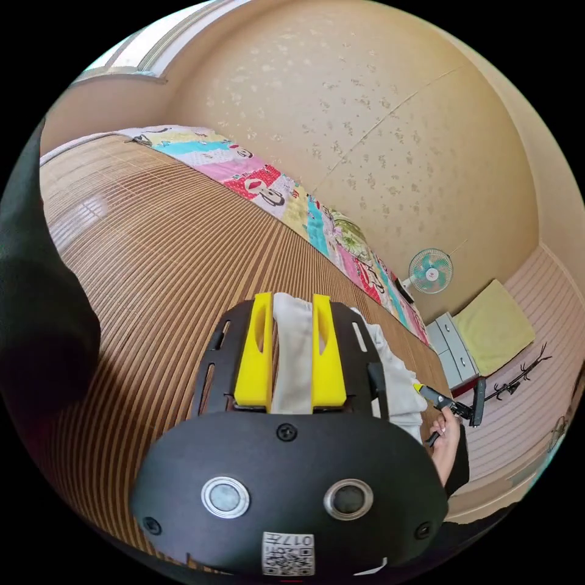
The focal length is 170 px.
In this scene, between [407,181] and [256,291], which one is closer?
[256,291]

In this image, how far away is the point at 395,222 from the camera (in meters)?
1.330

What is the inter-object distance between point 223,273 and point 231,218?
0.196 metres

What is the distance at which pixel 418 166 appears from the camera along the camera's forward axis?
3.118ft

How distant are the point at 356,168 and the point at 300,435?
5.081 ft

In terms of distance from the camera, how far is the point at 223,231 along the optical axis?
350 mm

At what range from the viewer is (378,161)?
1001 mm

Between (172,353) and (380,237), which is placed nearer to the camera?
(172,353)

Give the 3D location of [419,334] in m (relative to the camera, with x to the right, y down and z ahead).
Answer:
(0.922, 0.270, 1.057)

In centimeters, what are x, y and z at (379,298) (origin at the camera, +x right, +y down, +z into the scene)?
(44.8, 0.7, 84.6)

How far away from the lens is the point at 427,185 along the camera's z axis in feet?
3.417

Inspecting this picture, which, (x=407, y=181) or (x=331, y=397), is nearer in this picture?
(x=331, y=397)

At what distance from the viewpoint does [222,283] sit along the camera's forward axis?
0.276 metres

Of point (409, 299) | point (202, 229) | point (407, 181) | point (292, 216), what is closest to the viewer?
point (202, 229)

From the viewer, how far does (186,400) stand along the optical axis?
15.1 centimetres

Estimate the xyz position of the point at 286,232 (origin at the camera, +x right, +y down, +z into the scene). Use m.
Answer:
(-0.026, -0.215, 0.546)

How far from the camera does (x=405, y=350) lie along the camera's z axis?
0.687 meters

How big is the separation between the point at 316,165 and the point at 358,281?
98.5 cm

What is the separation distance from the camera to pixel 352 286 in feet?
2.260

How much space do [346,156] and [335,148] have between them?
0.104 meters

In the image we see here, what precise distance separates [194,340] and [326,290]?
1.260 feet

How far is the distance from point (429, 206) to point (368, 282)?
1.146m

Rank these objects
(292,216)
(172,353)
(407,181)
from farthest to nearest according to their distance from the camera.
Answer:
(407,181) → (292,216) → (172,353)
